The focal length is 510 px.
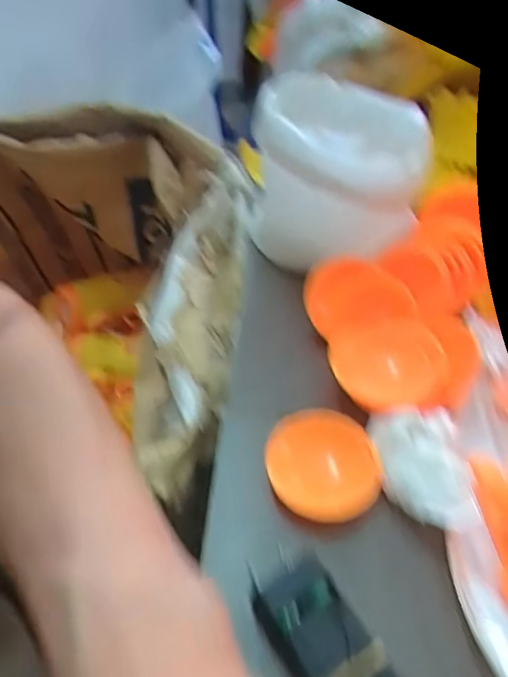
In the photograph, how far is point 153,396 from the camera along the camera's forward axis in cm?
34.0

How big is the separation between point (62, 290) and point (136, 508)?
457 mm

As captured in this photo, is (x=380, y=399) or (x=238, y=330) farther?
(x=238, y=330)

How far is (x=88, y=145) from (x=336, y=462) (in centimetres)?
39.1

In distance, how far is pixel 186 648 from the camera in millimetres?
144

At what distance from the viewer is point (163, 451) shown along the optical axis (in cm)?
29.5

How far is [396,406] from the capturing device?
0.898ft

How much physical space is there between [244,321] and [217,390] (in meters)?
0.067

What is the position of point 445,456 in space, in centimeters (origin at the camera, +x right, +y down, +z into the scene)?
(9.2, 5.7, 24.5)

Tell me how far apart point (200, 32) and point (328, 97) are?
1.170 metres

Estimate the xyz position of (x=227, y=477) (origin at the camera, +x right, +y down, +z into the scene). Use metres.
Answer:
(-0.014, 0.072, 0.267)

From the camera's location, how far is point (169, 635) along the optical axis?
14.6cm

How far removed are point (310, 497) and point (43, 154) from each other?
0.402 m

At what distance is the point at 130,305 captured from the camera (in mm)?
617

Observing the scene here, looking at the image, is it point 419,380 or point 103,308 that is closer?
point 419,380

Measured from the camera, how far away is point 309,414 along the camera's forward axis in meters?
0.273

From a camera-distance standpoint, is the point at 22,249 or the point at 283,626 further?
the point at 22,249

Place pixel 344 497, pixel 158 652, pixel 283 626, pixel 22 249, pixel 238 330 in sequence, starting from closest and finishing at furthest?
1. pixel 158 652
2. pixel 283 626
3. pixel 344 497
4. pixel 238 330
5. pixel 22 249

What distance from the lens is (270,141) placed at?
0.351 m

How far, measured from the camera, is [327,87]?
367mm

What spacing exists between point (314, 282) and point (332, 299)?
0.071 ft

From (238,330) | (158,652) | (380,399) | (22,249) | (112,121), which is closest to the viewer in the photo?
(158,652)

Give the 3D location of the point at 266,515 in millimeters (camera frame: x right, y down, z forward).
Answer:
(6, 86, 250)
